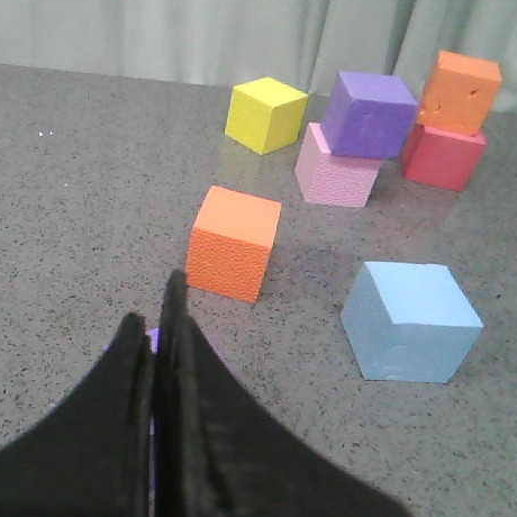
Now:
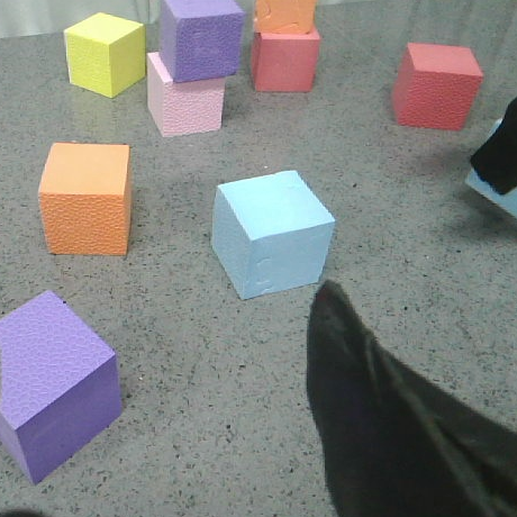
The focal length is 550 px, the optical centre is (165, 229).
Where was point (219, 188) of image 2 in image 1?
[366, 264]
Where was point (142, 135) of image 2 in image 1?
[285, 196]
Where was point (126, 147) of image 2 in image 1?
[278, 205]
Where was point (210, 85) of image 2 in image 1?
[365, 165]
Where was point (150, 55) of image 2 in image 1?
[311, 125]
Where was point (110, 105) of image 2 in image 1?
[259, 161]
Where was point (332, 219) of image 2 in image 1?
[480, 324]
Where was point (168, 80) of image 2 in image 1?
[326, 151]
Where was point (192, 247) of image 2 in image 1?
[320, 314]
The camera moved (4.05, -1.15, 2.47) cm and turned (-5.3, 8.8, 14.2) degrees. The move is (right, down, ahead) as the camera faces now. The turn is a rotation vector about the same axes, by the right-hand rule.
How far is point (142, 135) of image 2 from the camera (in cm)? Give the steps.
In image 1: (285, 196)
Lens distortion: small
With the camera's turn undone = (285, 196) rotated by (5.3, -8.8, -14.2) degrees = (183, 128)
Disparity in x = 183 - 142 = 41 px
Pixels from centre = 183 - 165 = 18 px
Depth = (focal length · move right - pixels from centre · move ahead) / disparity = (550 · 4.05 - 18 · 2.47) / 41 = (2227.5 - 44.46) / 41 = 2183.04 / 41 = 53.2 cm
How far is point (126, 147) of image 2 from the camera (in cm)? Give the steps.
In image 1: (278, 205)
Lens distortion: small
With the camera's turn undone = (278, 205) rotated by (5.3, -8.8, -14.2) degrees = (178, 138)
Disparity in x = 178 - 126 = 52 px
Pixels from centre = 178 - 165 = 13 px
Depth = (focal length · move right - pixels from centre · move ahead) / disparity = (550 · 4.05 - 13 · 2.47) / 52 = (2227.5 - 32.11) / 52 = 2195.39 / 52 = 42.2 cm
